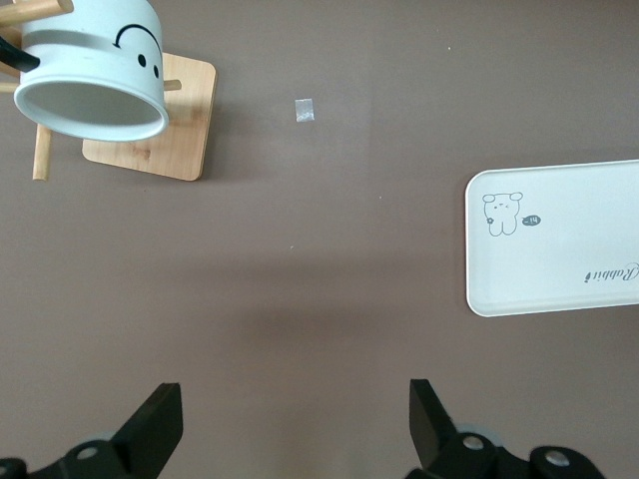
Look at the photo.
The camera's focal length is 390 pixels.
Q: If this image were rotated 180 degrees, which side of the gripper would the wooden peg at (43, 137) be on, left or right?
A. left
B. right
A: B. right
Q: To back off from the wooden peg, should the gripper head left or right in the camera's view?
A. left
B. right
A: B. right
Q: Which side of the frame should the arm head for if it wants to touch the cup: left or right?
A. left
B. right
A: A. left
